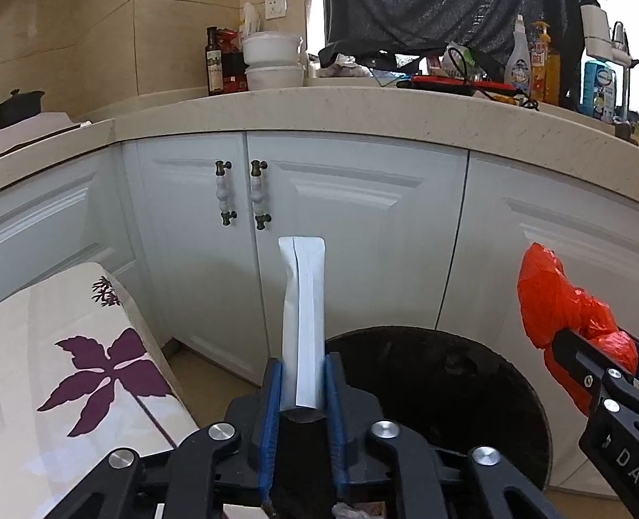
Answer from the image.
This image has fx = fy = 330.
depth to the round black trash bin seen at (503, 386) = 11.4 inches.
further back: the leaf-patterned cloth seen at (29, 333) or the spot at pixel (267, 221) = The spot at pixel (267, 221).
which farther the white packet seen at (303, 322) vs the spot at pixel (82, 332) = The spot at pixel (82, 332).
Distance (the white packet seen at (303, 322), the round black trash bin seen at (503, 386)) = 11.0 inches.
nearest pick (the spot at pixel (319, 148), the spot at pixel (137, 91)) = The spot at pixel (319, 148).
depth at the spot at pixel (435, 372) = 13.7 inches.
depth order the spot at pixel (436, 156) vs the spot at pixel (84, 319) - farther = The spot at pixel (436, 156).
